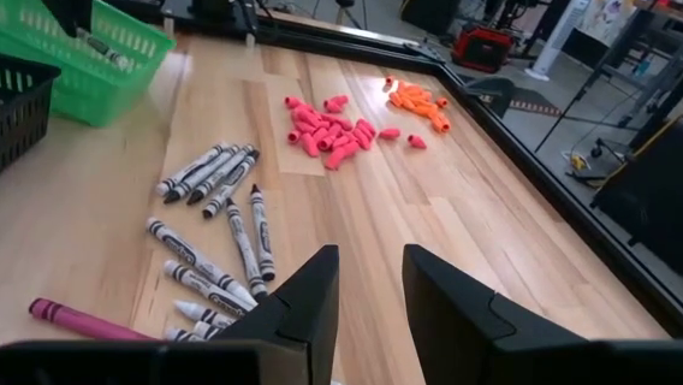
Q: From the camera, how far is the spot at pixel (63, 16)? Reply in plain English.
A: Maybe 30.9 centimeters.
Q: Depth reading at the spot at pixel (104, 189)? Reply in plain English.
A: Roughly 26.6 centimeters from the viewpoint.
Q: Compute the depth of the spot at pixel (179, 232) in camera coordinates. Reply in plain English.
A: It's about 25.5 centimeters away.
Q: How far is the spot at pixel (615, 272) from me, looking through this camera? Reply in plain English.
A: Roughly 35.0 centimeters from the viewpoint.
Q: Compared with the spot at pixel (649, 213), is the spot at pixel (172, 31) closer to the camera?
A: Yes.
